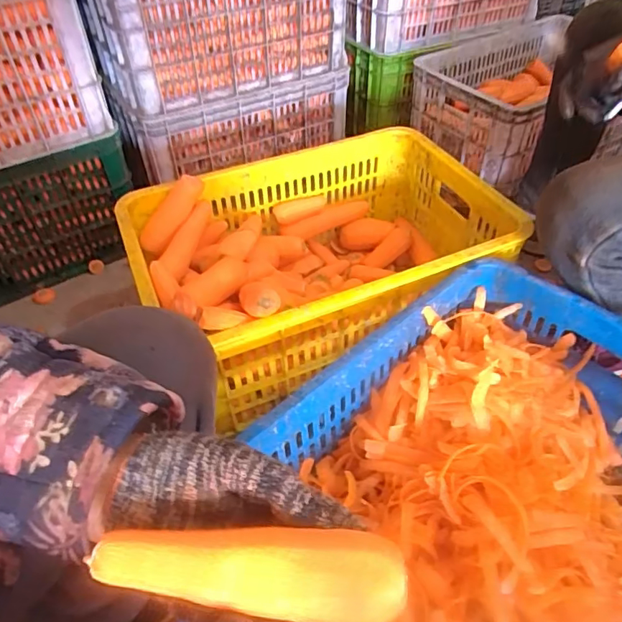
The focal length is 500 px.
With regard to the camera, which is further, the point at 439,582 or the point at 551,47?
the point at 551,47

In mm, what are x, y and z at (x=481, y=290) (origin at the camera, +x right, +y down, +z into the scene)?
(212, -25, 621)

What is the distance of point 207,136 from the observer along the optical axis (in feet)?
3.378

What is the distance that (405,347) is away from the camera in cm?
58.5

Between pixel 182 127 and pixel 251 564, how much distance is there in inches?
36.76

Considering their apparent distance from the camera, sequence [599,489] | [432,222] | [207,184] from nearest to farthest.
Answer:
[599,489]
[207,184]
[432,222]

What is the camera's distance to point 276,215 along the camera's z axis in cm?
84.8

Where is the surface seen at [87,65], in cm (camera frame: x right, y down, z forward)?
(-36.8, -40.3, 82.2)

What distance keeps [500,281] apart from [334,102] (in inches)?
26.67

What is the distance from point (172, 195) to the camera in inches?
29.84

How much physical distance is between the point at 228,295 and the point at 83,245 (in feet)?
1.758

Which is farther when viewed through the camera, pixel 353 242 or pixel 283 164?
pixel 353 242

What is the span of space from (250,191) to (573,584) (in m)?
0.658

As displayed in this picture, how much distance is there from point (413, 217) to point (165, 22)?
551 mm

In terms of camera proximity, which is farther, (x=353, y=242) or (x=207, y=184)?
(x=353, y=242)

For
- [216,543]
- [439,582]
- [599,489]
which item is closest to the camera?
[216,543]

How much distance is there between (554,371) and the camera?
568mm

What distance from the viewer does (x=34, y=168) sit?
0.875 metres

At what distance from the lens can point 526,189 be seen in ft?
3.314

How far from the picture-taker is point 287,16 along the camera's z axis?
0.968 meters

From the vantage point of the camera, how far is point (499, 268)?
611 mm

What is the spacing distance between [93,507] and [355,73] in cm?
119.3

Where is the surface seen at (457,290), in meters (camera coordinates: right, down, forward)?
(0.177, -0.025, 0.603)
